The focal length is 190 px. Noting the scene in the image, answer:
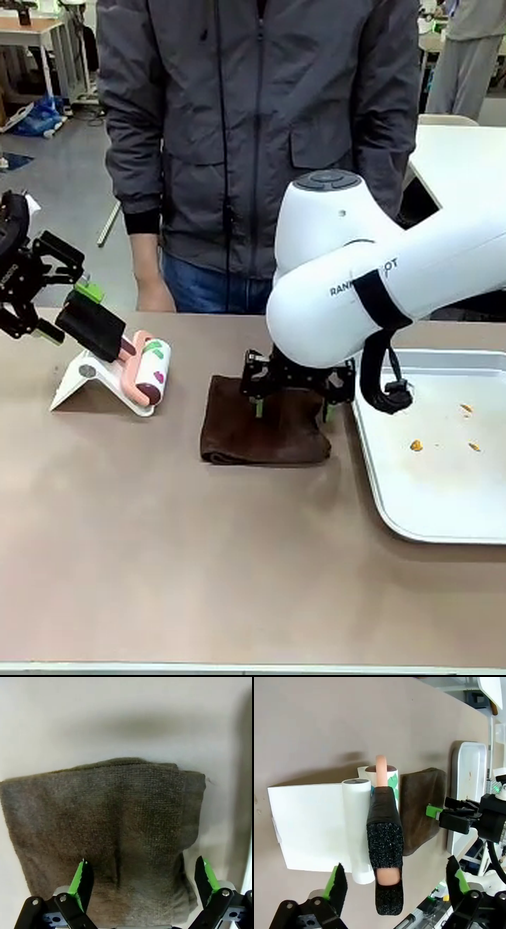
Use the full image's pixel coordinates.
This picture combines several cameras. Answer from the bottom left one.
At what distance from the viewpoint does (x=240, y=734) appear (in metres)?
0.13

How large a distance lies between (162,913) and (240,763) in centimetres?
14.7

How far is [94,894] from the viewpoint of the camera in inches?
6.44

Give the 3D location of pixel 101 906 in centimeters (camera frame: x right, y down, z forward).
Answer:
(-2.5, 10.0, 16.7)

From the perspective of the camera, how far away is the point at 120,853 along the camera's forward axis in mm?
146

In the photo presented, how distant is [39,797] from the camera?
145mm

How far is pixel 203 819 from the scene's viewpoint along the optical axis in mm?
147

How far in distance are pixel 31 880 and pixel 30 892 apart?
3.2 centimetres

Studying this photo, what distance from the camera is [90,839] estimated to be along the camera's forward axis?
0.483 ft

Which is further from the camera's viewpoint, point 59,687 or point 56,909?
point 59,687

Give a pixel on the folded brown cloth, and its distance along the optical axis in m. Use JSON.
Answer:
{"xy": [105, 823], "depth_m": 0.143}

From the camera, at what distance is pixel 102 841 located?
0.15 meters

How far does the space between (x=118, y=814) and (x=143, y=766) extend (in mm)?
39

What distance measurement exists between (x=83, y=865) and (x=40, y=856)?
5.6 centimetres

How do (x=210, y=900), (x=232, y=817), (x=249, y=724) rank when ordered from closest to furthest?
(x=210, y=900)
(x=249, y=724)
(x=232, y=817)

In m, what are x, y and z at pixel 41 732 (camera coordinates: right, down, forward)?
(-0.069, -0.057, 0.140)

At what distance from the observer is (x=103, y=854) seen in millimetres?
149

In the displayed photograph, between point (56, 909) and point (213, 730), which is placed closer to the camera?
point (56, 909)
